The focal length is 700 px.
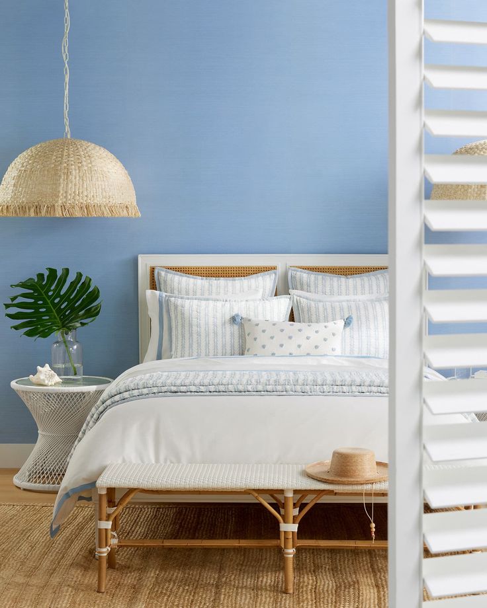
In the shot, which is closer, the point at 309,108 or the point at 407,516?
the point at 407,516

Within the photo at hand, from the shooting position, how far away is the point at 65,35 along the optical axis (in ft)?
14.1

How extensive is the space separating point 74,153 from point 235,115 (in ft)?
3.60

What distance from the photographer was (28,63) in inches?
171

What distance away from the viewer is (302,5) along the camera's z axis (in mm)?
4336

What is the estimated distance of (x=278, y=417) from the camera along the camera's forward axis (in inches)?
106

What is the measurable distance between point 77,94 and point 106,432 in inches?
98.1

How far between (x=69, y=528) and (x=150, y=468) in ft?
2.77

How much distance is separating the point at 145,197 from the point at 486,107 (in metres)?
2.21

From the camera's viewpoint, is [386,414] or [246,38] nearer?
[386,414]

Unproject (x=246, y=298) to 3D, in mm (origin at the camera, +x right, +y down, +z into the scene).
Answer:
(17, -33, 4105)

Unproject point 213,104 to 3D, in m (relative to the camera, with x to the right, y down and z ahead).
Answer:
(-0.19, -1.25, 4.36)

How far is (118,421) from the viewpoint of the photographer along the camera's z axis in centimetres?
273

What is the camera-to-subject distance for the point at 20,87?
14.3ft

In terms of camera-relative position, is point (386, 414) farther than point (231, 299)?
No

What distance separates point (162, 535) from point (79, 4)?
3.22 meters

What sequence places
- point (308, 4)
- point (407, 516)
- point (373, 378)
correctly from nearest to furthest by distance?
point (407, 516) → point (373, 378) → point (308, 4)

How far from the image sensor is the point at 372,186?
4383mm

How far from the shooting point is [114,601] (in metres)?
2.39

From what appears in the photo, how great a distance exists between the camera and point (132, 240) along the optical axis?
441cm

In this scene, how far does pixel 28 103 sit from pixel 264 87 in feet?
4.84

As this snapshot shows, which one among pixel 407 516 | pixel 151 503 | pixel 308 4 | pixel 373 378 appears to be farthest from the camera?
pixel 308 4

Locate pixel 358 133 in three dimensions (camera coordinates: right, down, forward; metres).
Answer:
(0.72, -1.06, 4.37)
